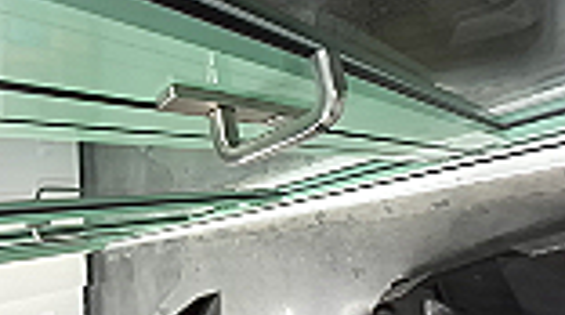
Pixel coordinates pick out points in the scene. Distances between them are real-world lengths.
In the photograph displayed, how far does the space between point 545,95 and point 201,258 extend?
201.9 centimetres

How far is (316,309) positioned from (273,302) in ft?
0.940

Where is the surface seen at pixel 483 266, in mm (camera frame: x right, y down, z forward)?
(549, 298, 899)

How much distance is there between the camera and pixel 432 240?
1.205 m

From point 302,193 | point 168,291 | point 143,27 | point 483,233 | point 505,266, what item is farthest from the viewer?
point 168,291

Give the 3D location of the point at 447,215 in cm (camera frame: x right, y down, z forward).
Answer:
(58.8, 20.7, 117.4)

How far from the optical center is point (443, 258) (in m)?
1.175

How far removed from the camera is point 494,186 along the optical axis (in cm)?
107.9

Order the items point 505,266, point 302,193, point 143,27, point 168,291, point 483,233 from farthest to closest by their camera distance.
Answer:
point 168,291 → point 302,193 → point 483,233 → point 505,266 → point 143,27

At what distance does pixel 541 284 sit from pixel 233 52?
95.3 cm

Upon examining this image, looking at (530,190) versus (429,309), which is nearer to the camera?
(429,309)

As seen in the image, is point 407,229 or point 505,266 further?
point 407,229

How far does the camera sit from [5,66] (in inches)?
8.17

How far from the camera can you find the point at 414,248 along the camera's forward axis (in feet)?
4.088

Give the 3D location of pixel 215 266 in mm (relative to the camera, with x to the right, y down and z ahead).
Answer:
(-424, 690, 2083)

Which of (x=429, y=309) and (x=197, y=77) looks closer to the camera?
(x=429, y=309)

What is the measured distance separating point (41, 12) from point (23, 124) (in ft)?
0.597

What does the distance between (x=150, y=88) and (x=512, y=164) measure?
1149mm

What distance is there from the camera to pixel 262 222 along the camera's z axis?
1.821 m

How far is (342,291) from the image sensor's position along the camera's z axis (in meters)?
1.450

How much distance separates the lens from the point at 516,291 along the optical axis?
83.9cm

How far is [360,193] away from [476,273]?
56.7cm

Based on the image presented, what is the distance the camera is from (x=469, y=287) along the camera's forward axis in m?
0.919
